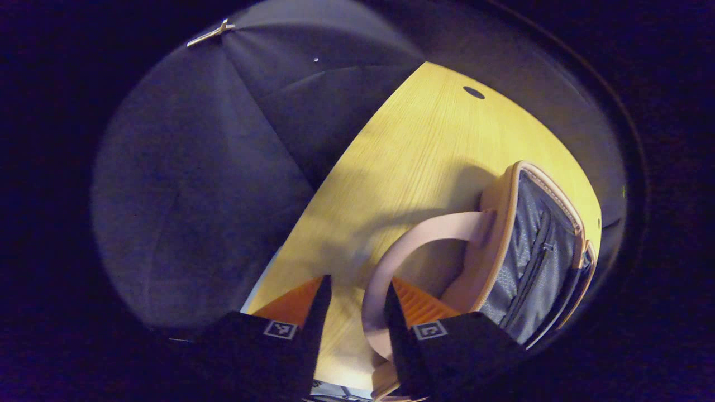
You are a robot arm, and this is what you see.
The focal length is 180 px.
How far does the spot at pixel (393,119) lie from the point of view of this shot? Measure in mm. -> 235 mm.
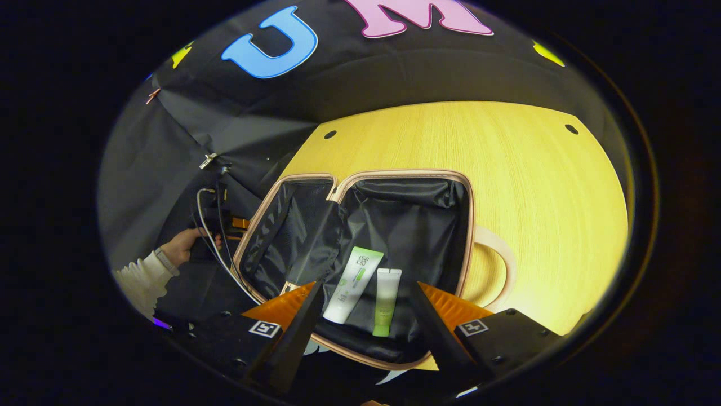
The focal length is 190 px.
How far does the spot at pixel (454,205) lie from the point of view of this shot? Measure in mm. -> 248 mm.
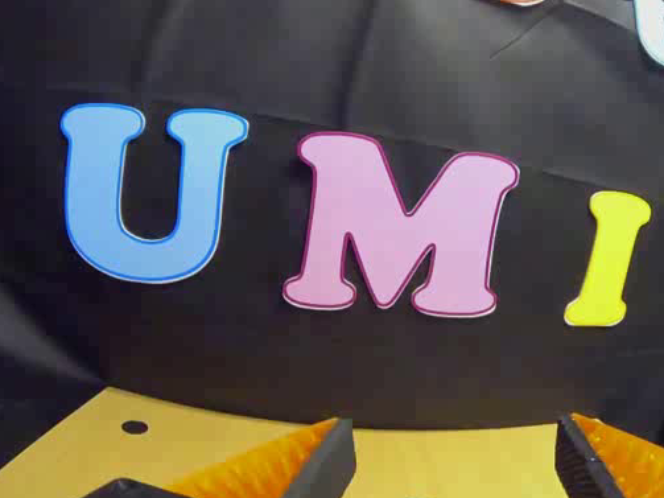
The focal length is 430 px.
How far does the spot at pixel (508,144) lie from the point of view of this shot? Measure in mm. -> 654 mm.
